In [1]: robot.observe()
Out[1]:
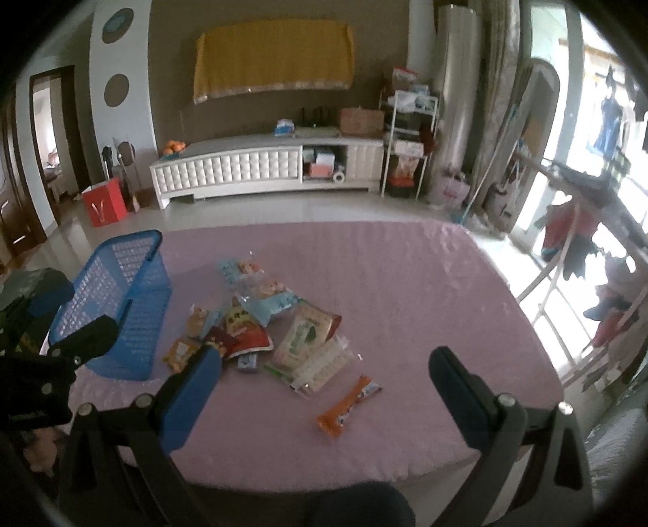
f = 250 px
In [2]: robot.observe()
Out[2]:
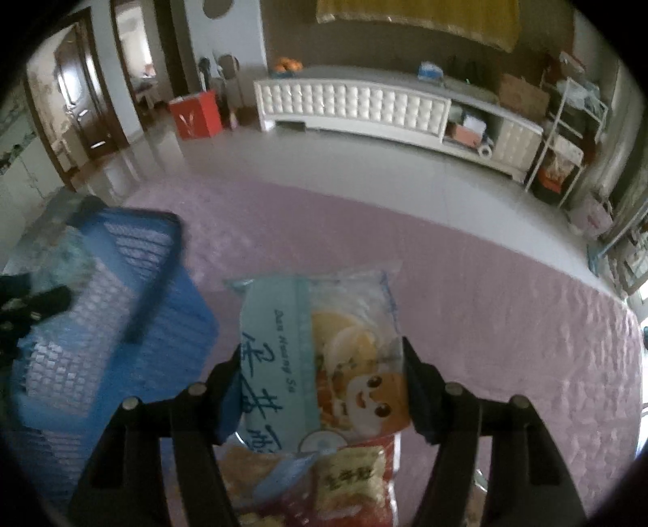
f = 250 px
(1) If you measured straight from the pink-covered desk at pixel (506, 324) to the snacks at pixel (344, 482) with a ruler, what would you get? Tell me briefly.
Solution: 9.0 in or so.
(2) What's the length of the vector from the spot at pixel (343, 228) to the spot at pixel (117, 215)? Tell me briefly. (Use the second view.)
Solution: 10.1 in or so.
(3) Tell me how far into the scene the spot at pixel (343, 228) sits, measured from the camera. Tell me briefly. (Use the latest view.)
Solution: Depth: 11.9 in.
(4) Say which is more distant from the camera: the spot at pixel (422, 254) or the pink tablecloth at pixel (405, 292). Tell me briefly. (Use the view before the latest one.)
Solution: The spot at pixel (422, 254) lies farther out.
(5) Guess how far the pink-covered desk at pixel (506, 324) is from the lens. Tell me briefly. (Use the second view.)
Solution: I'd say 8.7 in.
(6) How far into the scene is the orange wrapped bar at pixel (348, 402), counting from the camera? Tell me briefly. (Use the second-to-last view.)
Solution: It's about 11.4 in away.
